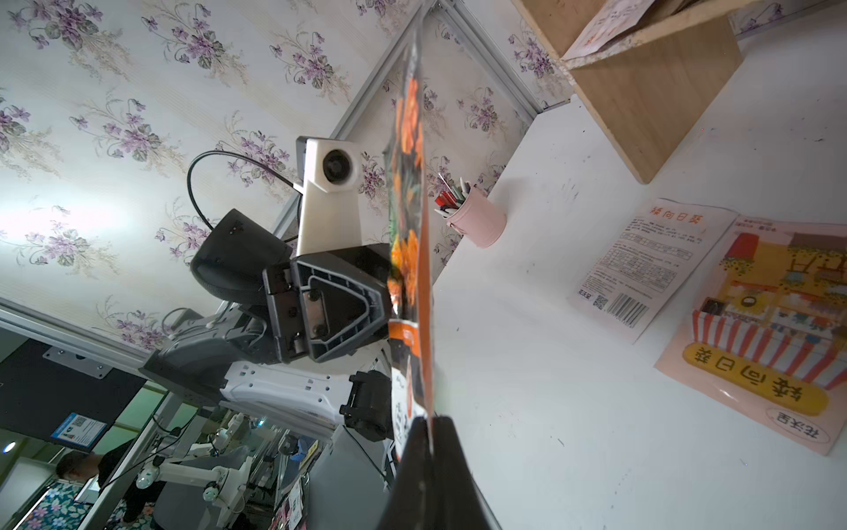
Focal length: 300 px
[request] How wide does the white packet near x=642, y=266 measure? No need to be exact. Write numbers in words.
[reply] Ten centimetres.
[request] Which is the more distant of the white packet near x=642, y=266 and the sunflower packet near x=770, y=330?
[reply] The white packet.
